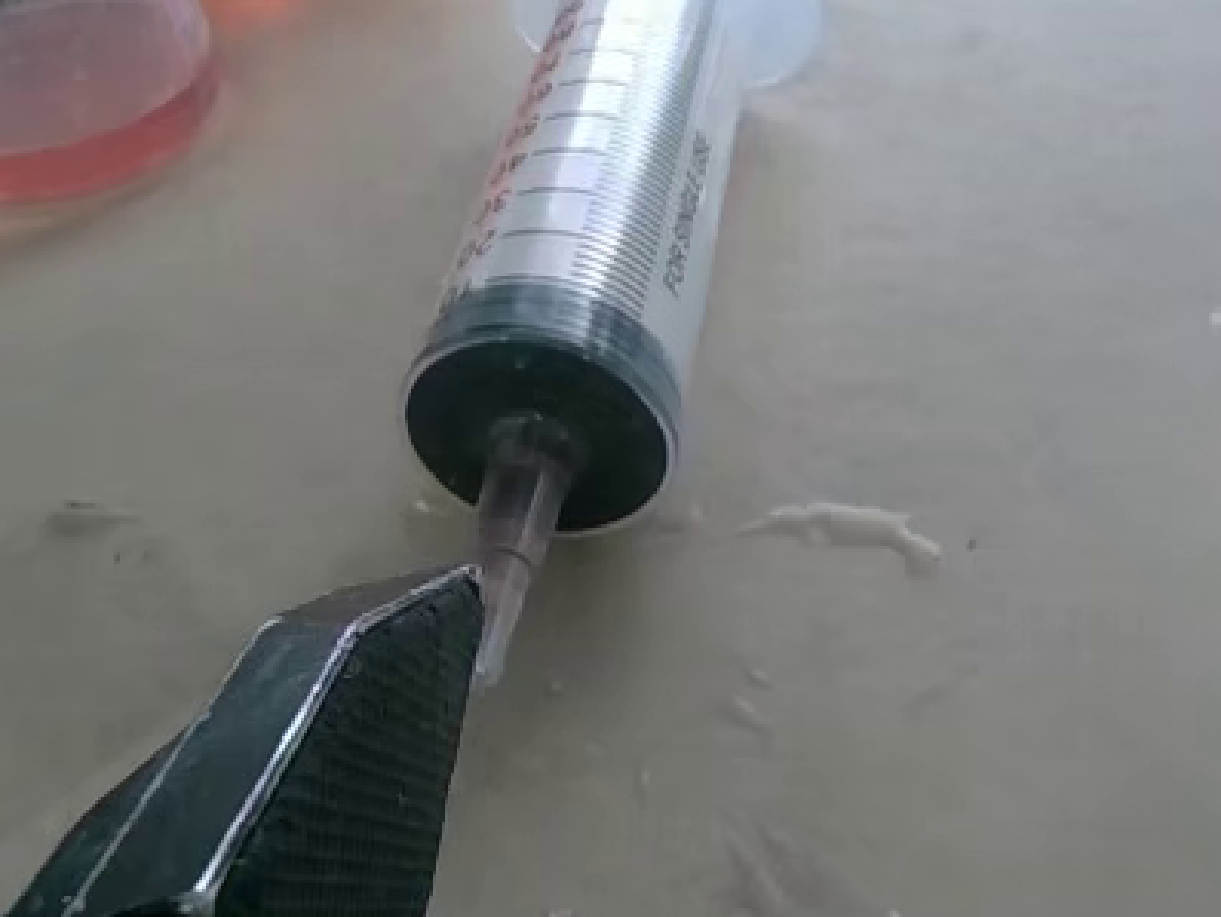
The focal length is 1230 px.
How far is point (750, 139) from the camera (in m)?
0.239
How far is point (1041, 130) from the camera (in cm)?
24.0
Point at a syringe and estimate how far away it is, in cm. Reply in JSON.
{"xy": [661, 7], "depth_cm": 20.7}
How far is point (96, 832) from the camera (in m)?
0.063
